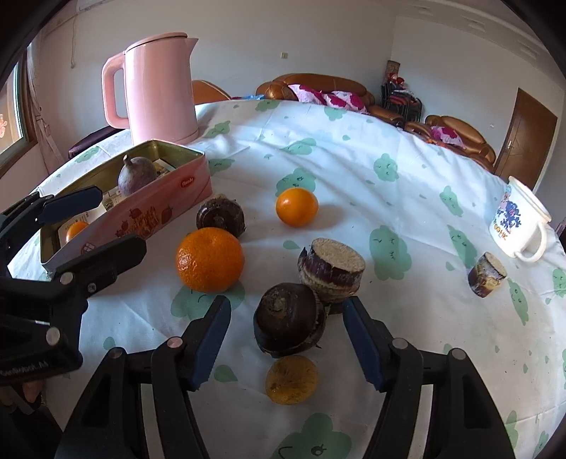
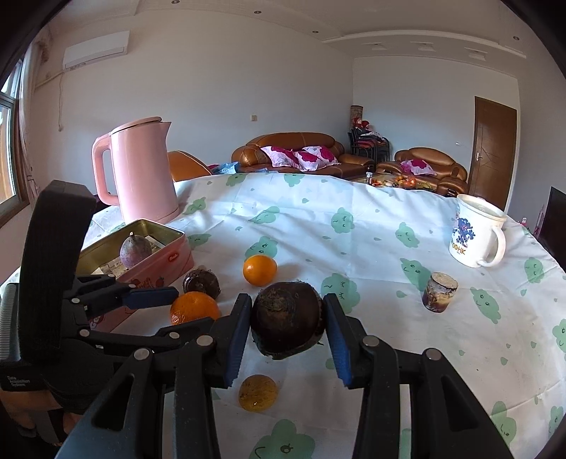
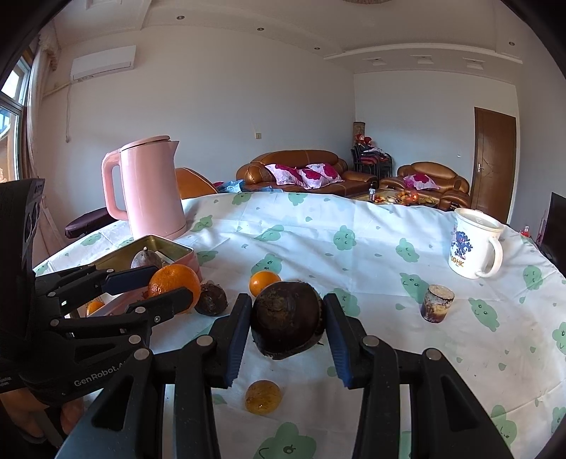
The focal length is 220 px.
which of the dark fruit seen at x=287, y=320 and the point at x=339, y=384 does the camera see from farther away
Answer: The point at x=339, y=384.
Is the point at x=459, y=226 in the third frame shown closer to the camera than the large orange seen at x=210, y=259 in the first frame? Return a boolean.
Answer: False
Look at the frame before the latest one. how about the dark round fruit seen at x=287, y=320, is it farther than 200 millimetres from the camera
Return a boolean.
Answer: False
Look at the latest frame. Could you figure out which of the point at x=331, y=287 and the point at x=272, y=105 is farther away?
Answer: The point at x=272, y=105.
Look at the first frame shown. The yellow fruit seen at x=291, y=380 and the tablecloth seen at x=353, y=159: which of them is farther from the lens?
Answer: The tablecloth.
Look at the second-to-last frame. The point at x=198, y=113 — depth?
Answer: 2125 millimetres.
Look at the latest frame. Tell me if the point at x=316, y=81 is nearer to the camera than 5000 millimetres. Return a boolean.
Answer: True
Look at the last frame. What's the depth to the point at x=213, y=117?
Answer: 2285 millimetres.
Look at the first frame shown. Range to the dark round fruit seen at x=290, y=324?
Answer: 100 millimetres.
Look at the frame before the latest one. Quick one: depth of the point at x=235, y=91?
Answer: 2286 millimetres.
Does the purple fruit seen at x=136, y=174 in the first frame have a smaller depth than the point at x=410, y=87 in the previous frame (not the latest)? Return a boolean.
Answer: True
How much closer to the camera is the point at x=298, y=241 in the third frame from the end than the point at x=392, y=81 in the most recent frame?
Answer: 2890 millimetres.
